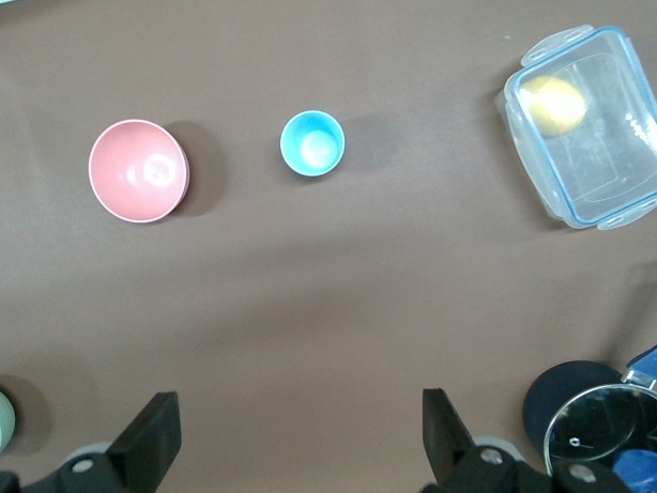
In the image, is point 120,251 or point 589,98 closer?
point 589,98

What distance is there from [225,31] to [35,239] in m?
0.420

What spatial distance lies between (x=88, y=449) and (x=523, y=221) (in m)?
0.759

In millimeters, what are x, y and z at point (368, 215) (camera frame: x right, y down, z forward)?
(56, -43, 576)

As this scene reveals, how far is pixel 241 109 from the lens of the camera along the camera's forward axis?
571mm

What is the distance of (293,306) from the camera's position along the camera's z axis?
1.980 ft

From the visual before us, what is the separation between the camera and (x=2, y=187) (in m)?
0.619

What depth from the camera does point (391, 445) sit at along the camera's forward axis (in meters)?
0.621

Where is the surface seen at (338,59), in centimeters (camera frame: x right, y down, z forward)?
(1.4, -25.0, 55.0)

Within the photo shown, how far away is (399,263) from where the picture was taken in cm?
58.1

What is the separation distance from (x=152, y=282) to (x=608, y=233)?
64.8 centimetres

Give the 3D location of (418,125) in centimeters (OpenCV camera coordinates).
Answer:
(12.1, -16.2, 55.3)

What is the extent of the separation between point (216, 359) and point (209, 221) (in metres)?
0.209

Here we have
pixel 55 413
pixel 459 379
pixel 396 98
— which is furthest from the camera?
pixel 55 413

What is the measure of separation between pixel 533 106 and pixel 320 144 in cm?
26.4

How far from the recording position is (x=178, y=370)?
635 millimetres

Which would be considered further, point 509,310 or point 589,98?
point 509,310

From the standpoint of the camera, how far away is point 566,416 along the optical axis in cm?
53.1

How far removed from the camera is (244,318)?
613mm

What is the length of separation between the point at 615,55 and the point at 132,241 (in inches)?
26.41

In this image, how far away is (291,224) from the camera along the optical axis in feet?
1.926

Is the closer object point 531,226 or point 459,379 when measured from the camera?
point 531,226

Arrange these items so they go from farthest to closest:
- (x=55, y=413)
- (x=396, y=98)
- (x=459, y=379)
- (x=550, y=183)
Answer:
1. (x=55, y=413)
2. (x=459, y=379)
3. (x=396, y=98)
4. (x=550, y=183)
